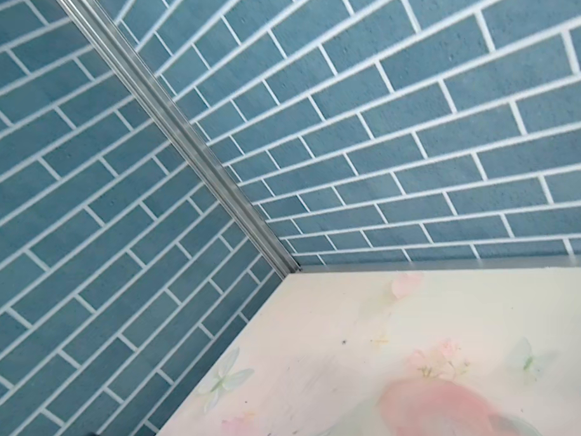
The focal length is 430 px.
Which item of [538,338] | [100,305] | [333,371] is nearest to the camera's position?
[538,338]

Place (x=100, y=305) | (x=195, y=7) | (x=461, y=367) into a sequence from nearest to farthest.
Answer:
(x=461, y=367)
(x=195, y=7)
(x=100, y=305)

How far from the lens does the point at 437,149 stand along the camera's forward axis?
0.47m

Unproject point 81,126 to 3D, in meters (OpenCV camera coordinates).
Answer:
(-0.299, -0.124, 0.749)

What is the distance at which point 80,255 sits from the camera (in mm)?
725

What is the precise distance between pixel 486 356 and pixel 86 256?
596 mm

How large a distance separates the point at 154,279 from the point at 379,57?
1.687 ft

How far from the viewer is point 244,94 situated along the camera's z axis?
25.77 inches

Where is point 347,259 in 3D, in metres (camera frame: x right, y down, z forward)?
(0.107, 0.072, 0.764)

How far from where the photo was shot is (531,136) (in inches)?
15.07

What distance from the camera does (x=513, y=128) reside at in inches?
15.42

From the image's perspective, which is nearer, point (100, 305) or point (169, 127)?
point (100, 305)

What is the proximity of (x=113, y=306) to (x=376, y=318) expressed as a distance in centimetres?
42.2

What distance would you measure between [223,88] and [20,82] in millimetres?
273

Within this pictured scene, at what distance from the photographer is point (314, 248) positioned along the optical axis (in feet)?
2.65

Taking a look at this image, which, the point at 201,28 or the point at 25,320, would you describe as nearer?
the point at 201,28

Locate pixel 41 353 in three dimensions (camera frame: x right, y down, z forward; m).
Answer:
(-0.332, 0.180, 0.684)

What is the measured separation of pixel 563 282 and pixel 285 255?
570mm

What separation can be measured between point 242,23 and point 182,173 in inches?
12.65

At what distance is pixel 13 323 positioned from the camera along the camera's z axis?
674 mm

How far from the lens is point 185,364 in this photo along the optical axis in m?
0.78

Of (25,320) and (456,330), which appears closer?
(456,330)

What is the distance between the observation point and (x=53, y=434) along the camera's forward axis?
2.229 feet
